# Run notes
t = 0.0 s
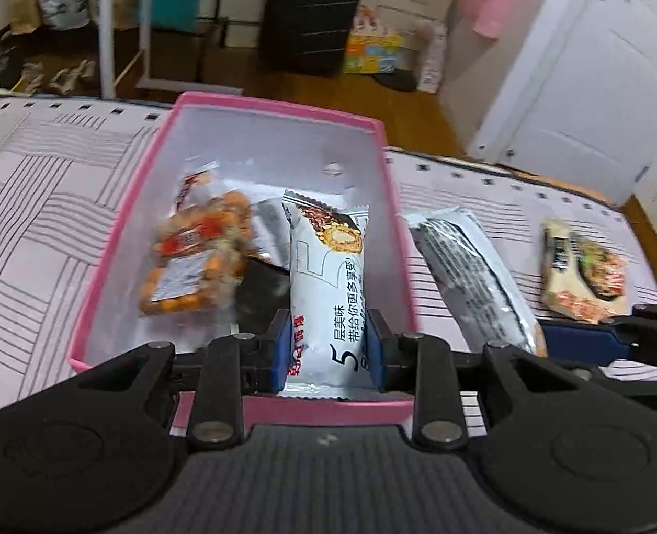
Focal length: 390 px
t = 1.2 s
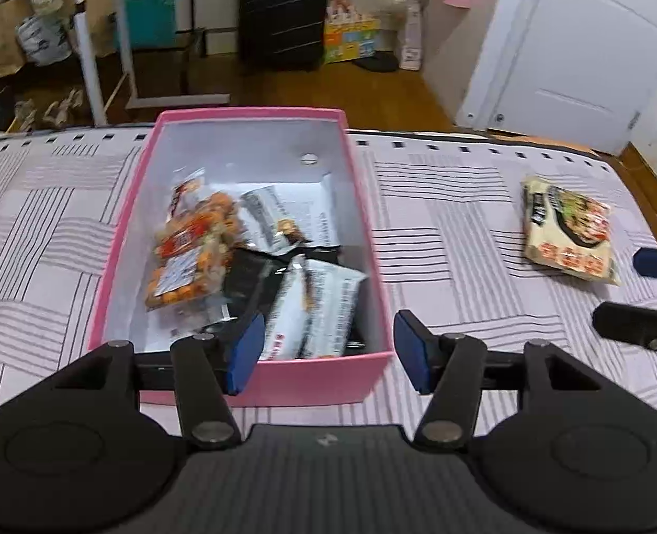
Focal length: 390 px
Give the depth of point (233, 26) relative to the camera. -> 1419 mm
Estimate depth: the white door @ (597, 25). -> 986 mm
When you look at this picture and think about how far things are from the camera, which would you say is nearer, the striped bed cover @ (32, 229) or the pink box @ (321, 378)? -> The pink box
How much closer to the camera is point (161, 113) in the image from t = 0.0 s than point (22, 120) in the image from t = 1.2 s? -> 587 mm
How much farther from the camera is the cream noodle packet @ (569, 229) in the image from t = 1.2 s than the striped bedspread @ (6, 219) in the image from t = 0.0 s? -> 124 mm
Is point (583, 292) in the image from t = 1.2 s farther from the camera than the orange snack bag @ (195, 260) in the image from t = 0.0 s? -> Yep
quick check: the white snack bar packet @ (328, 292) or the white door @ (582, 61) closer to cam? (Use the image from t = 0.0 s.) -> The white snack bar packet
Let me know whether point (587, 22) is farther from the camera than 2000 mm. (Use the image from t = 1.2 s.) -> Nope
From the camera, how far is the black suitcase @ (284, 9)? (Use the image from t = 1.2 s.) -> 1259 mm
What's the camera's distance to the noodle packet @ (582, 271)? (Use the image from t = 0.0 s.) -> 423 mm
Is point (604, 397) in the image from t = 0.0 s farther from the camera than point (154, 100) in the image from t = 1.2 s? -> Nope
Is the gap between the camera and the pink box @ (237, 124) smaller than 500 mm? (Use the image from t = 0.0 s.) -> Yep
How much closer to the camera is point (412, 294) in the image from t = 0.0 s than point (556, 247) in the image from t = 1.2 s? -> 168 mm
